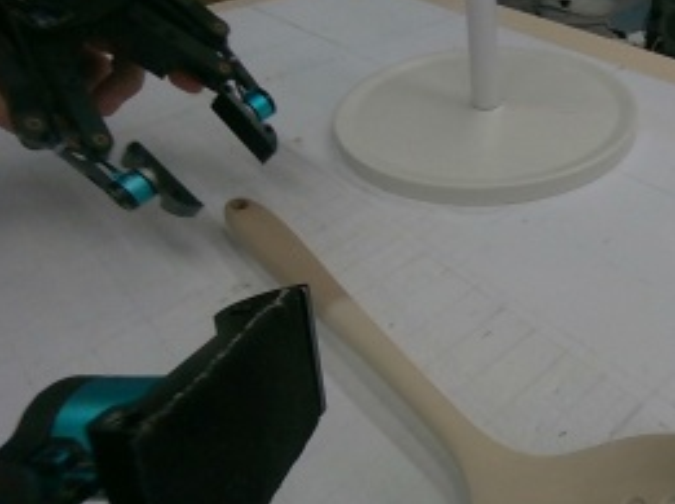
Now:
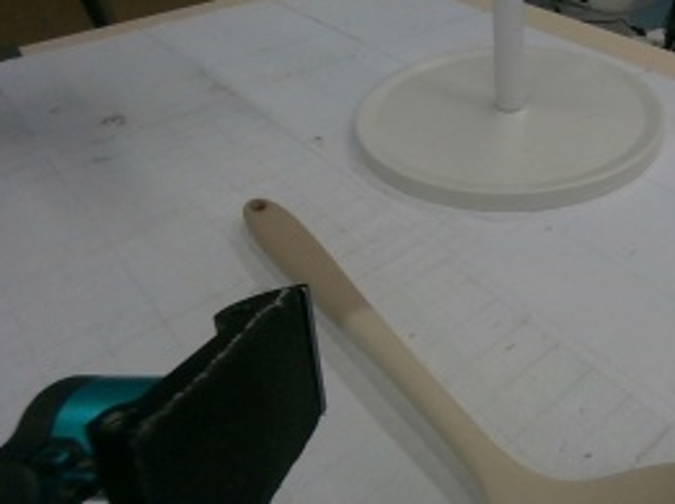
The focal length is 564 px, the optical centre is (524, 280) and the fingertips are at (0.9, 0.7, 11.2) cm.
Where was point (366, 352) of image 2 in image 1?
[347, 342]
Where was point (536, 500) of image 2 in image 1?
[512, 475]
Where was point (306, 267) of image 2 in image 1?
[288, 263]
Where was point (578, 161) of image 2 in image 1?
[553, 156]
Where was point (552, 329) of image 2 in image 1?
[528, 316]
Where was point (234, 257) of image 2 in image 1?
[215, 255]
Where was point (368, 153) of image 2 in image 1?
[347, 153]
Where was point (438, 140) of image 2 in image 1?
[415, 139]
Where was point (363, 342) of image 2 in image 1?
[344, 333]
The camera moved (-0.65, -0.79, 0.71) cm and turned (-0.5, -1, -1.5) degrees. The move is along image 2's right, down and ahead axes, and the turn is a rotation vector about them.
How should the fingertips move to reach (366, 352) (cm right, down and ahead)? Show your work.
Same point in image 1: (347, 342)
Lens distortion: small
With the camera's turn undone = (347, 342) rotated by (0.5, 1, 1.5) degrees = (356, 332)
Disparity in y = 332 - 352 = -20 px
Pixels from centre = 332 - 280 = 52 px
Depth = (focal length * move down - pixels from centre * move ahead) / disparity = (564 * (-0.79) - 52 * 0.71) / (-20) = (-445.56 - 36.92) / (-20) = -482.48 / (-20) = 24.1 cm
Right of the camera = (x - centre x) * depth / focal length = (366 - 524) * 24.1 / 564 = -6.8 cm
Down from the camera = (y - centre y) * depth / focal length = (352 - 280) * 24.1 / 564 = 3.1 cm
From the fingertips = (right, down, depth) - fingertips = (-6.8, 3.1, 24.1) - (0.9, 0.7, 11.2) = (-7.7, 2.4, 12.9) cm
If I closed now, would that point be between the fingertips? no
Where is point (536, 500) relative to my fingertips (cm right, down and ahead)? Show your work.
Same point in image 1: (512, 475)
Lens distortion: small
With the camera's turn undone = (512, 475) rotated by (0.5, 1, 1.5) degrees = (517, 469)
Disparity in y = 469 - 500 = -31 px
Pixels from centre = 469 - 280 = 189 px
Depth = (focal length * move down - pixels from centre * move ahead) / disparity = (564 * (-0.79) - 189 * 0.71) / (-31) = (-445.56 - 134.19) / (-31) = -579.75 / (-31) = 18.7 cm
Right of the camera = (x - centre x) * depth / focal length = (536 - 524) * 18.7 / 564 = 0.4 cm
Down from the camera = (y - centre y) * depth / focal length = (500 - 280) * 18.7 / 564 = 7.3 cm
From the fingertips = (right, down, depth) - fingertips = (0.4, 7.3, 18.7) - (0.9, 0.7, 11.2) = (-0.5, 6.6, 7.5) cm
If I closed now, would that point be between the fingertips? no
